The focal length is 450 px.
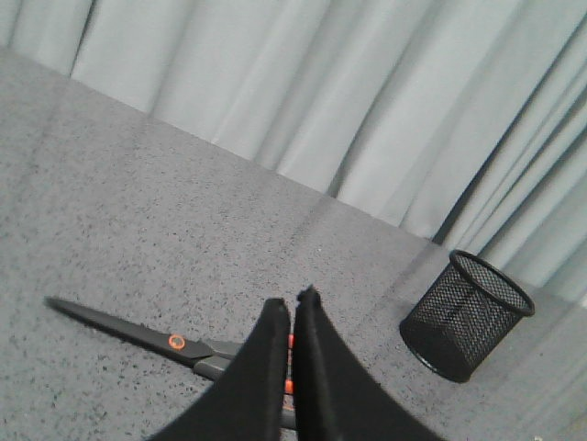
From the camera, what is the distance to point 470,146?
763 millimetres

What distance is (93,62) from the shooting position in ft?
1.880

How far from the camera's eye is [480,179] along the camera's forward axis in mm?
798

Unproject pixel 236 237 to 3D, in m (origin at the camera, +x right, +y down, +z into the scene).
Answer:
(-0.059, 0.036, 0.461)

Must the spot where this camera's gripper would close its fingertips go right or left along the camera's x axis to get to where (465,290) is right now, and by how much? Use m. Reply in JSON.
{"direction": "right", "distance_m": 0.156}

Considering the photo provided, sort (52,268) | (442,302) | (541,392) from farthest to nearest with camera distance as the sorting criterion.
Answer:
(541,392) > (442,302) > (52,268)

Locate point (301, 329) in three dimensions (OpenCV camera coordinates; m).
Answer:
(0.002, 0.027, 0.097)

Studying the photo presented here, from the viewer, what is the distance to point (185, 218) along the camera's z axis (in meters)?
0.442

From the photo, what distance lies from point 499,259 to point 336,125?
0.453 metres

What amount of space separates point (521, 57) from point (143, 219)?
607mm

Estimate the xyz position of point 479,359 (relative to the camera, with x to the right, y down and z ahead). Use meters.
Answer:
(0.177, 0.150, 0.436)

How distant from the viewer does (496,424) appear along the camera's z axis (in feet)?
1.355

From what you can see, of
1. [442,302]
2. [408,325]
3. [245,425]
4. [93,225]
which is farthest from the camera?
[408,325]

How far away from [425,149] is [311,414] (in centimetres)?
67.4

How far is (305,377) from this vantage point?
0.087 metres

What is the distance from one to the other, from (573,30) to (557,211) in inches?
13.32

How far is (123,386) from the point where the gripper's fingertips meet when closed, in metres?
0.183

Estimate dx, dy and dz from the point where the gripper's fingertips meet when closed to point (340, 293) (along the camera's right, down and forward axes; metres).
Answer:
(0.049, 0.063, 0.358)

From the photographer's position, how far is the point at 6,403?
21.7 cm

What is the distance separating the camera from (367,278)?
0.539 m

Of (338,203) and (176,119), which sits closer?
(176,119)

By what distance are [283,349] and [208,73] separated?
1.912 feet

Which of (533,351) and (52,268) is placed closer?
(52,268)

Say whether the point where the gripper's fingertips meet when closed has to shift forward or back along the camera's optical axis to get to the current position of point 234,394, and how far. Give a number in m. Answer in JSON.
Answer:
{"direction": "back", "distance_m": 0.045}

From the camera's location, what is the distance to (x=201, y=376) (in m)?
0.289

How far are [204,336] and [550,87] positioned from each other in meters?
0.659

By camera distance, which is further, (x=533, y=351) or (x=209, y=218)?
(x=533, y=351)
